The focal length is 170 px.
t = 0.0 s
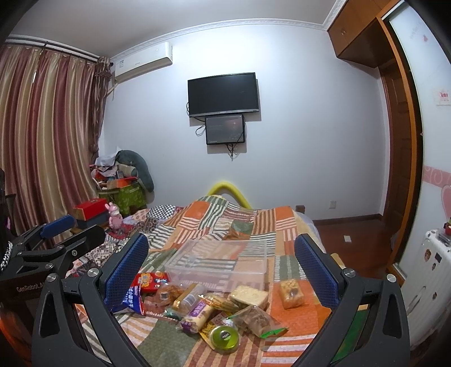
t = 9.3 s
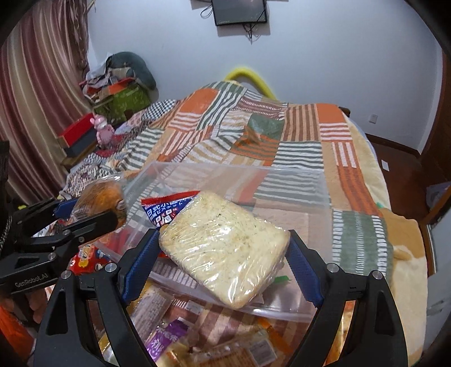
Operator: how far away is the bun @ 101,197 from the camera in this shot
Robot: 0.12 m
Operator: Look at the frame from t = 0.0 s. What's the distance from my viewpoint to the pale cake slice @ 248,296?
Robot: 0.32 m
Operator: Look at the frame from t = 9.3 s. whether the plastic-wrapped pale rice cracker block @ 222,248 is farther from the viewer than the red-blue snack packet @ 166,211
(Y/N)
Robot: N
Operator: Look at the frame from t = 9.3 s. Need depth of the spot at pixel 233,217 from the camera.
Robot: 0.11 m
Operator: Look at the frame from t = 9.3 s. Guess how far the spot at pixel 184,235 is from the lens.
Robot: 0.11 m
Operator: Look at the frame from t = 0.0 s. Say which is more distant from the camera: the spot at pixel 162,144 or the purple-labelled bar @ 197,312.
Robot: the spot at pixel 162,144
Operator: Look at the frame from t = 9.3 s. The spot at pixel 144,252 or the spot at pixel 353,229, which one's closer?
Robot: the spot at pixel 144,252
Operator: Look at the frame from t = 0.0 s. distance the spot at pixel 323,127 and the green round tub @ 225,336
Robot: 1.96 m
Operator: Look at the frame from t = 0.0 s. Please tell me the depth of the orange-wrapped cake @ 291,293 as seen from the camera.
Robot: 0.30 m
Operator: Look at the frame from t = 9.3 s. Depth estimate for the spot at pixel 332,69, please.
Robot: 0.94 m
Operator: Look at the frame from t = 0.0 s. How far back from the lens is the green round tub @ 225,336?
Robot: 0.20 m
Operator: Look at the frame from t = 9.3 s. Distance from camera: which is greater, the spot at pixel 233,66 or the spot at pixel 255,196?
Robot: the spot at pixel 233,66
